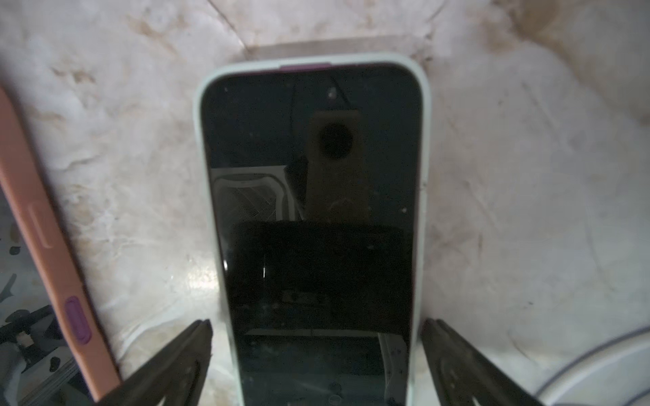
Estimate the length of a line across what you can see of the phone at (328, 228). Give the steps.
Actual span ≈ 7.4 cm
Edges: (213, 230), (423, 228)
Apparent span = √((423 − 213)² + (230 − 228)²) = 210 px
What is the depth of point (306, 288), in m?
0.085
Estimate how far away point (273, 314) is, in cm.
8.9
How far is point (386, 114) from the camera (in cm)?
7.0
